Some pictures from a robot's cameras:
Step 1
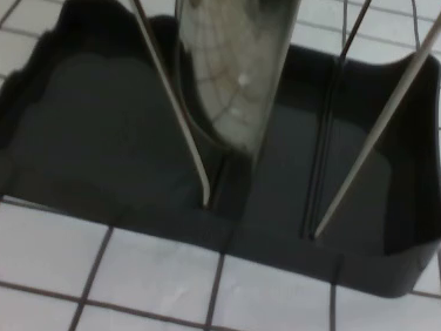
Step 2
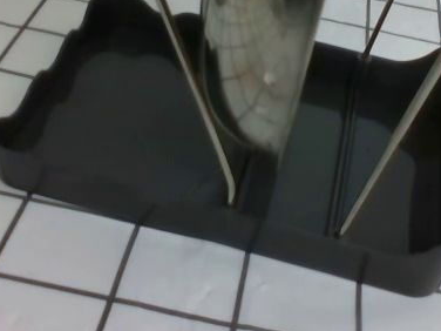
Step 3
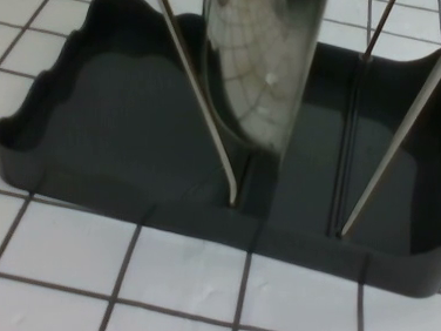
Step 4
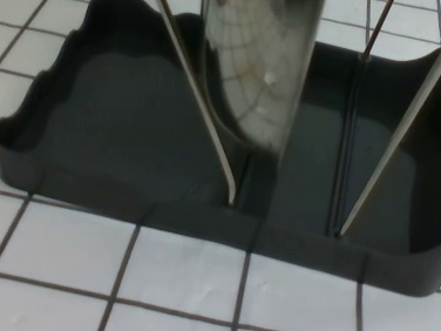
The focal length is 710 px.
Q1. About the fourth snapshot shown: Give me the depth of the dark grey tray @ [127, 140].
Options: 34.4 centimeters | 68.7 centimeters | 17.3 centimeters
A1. 34.4 centimeters

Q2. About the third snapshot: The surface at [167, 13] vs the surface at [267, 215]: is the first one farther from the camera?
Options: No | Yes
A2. No

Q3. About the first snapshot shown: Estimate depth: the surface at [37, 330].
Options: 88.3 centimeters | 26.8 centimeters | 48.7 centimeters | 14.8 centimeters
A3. 26.8 centimeters

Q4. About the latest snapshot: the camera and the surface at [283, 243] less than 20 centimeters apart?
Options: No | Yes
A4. No

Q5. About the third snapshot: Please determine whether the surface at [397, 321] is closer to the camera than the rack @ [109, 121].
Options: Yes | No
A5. Yes

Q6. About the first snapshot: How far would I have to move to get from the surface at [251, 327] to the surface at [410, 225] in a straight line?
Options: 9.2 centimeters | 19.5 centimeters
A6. 9.2 centimeters

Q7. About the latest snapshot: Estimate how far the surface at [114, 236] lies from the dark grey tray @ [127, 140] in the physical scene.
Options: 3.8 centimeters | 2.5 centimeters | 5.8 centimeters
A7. 5.8 centimeters

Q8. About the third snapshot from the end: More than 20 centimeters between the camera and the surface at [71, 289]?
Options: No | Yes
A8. Yes

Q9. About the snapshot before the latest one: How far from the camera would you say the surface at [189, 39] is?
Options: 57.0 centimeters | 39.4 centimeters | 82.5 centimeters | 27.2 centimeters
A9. 39.4 centimeters

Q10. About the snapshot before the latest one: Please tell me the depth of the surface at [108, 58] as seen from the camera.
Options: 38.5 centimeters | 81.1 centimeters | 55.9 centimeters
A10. 38.5 centimeters

